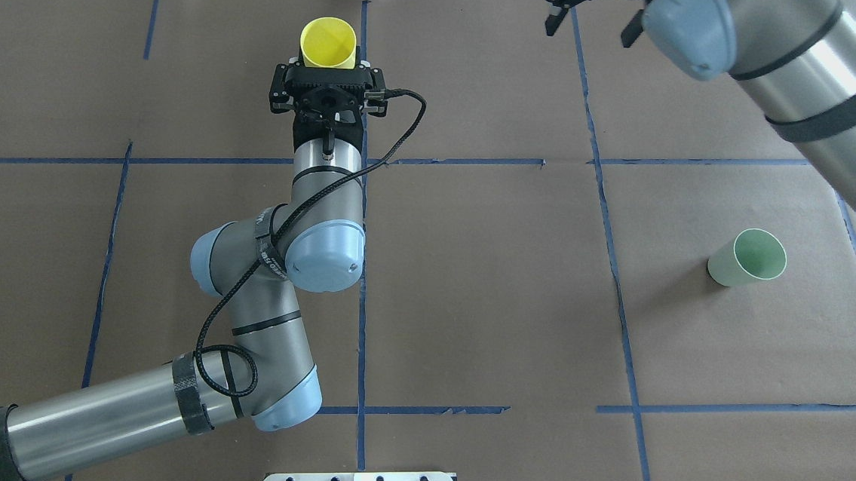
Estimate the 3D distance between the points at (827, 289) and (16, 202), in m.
1.302
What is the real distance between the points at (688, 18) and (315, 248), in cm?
34.1
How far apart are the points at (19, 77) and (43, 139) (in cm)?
14.2
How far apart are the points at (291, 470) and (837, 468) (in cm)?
76.0
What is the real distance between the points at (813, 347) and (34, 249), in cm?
120.6
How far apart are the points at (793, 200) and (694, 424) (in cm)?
42.6
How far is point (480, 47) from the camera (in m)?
0.979
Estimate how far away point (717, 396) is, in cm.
76.5
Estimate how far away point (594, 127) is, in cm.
92.6
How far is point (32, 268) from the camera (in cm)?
82.3
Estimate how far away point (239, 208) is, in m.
0.866
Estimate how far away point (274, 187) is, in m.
0.882
